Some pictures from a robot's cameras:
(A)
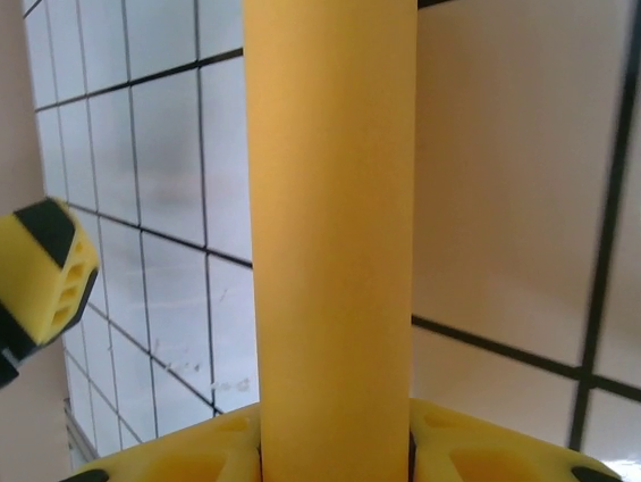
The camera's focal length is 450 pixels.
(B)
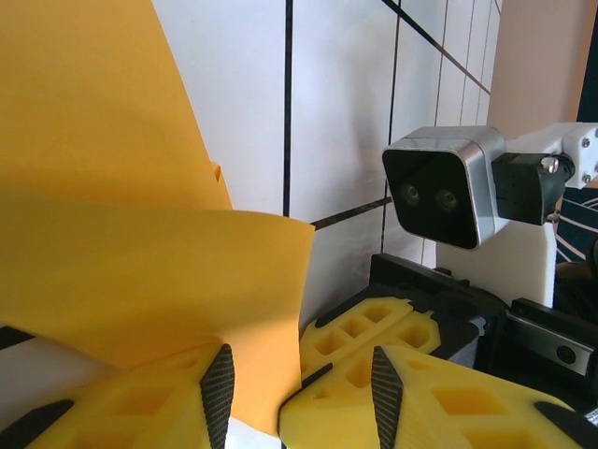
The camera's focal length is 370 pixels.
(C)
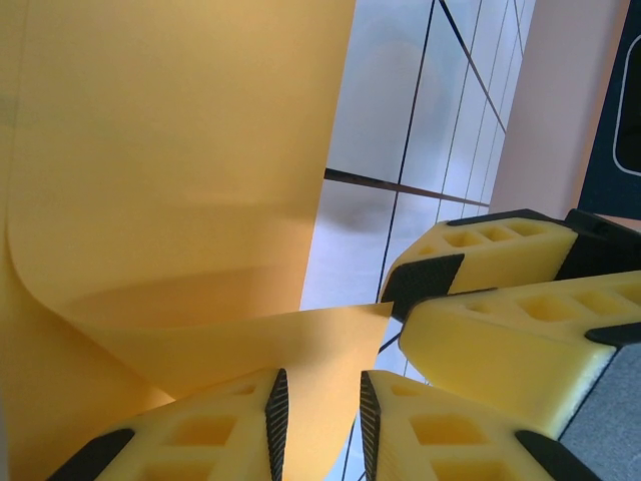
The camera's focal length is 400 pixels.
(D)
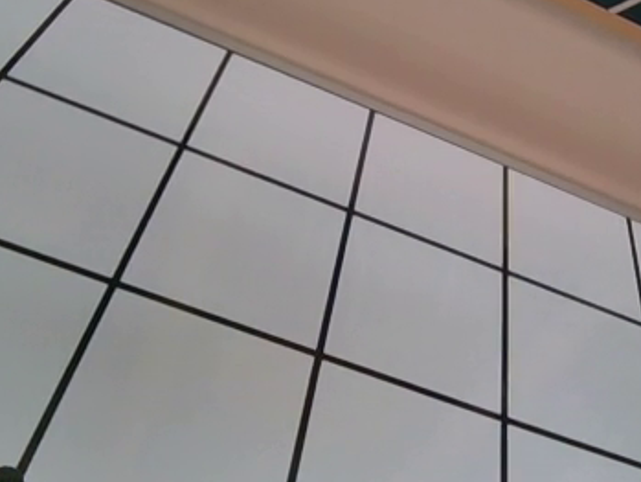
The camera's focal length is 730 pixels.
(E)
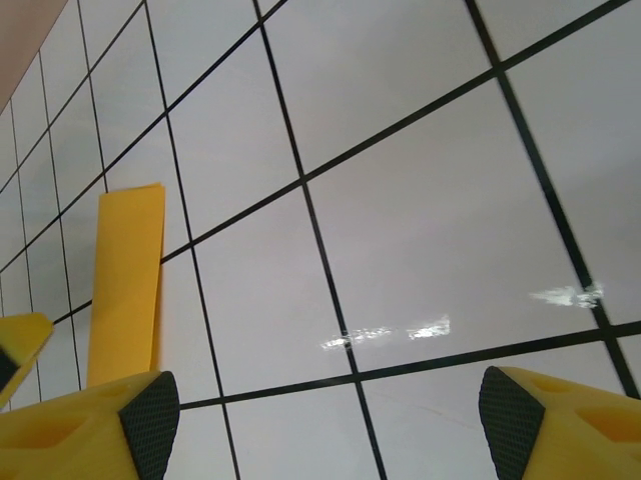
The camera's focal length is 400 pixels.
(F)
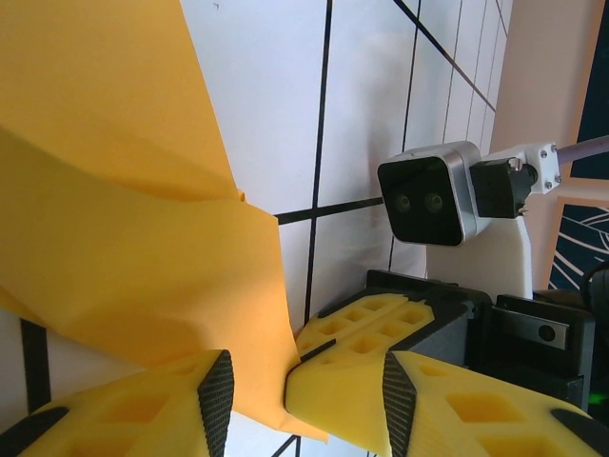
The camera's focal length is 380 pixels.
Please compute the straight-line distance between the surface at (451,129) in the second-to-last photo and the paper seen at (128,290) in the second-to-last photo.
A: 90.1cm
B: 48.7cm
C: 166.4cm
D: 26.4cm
D
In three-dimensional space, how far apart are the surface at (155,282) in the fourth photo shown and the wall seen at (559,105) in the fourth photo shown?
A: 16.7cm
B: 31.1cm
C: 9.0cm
B
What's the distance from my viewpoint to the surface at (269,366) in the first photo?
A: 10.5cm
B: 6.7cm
B
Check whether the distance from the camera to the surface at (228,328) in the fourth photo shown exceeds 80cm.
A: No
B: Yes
A
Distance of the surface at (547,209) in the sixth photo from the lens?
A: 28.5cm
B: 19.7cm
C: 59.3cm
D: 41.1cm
C
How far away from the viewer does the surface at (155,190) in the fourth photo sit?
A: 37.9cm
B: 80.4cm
A
